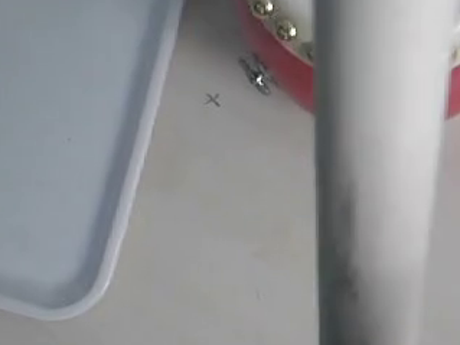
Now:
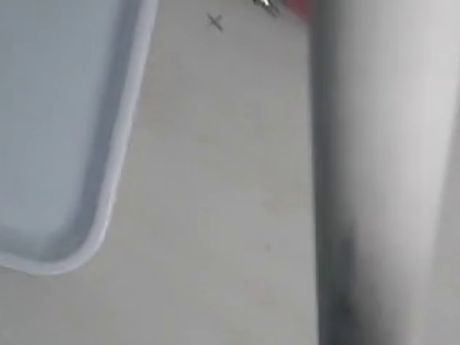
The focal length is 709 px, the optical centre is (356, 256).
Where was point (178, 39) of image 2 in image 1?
[181, 113]
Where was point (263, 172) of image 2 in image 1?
[253, 228]
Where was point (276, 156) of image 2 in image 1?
[265, 214]
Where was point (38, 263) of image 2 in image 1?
[46, 309]
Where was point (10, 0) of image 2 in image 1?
[33, 78]
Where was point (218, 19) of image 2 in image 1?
[216, 97]
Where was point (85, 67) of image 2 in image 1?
[98, 136]
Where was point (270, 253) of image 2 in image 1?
[258, 300]
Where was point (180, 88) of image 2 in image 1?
[182, 155]
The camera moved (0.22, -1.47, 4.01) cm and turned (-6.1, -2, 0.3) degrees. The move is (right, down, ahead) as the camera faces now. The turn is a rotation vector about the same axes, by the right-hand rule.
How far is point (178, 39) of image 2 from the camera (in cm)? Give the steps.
Match in image 1: (181, 113)
Lens distortion: small
With the camera's turn undone = (181, 113) rotated by (6.1, 2, -0.3) degrees = (202, 35)
Disparity in x = 202 - 178 = 24 px
Pixels from centre = 202 - 356 = -154 px
Depth = (focal length × move right - pixels from centre × move ahead) / disparity = (709 × 0.22 - (-154) × 4.01) / 24 = (155.98 - (-617.54)) / 24 = 773.52 / 24 = 32.2 cm
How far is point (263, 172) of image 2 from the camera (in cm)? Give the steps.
Match in image 1: (253, 228)
Lens distortion: small
With the camera's turn undone = (253, 228) rotated by (6.1, 2, -0.3) degrees = (277, 153)
Disparity in y = 153 - 172 = -19 px
Pixels from centre = 153 - 256 = -103 px
Depth = (focal length × move down - pixels from centre × move ahead) / disparity = (709 × (-1.47) - (-103) × 4.01) / (-19) = (-1042.23 - (-413.03)) / (-19) = -629.2 / (-19) = 33.1 cm
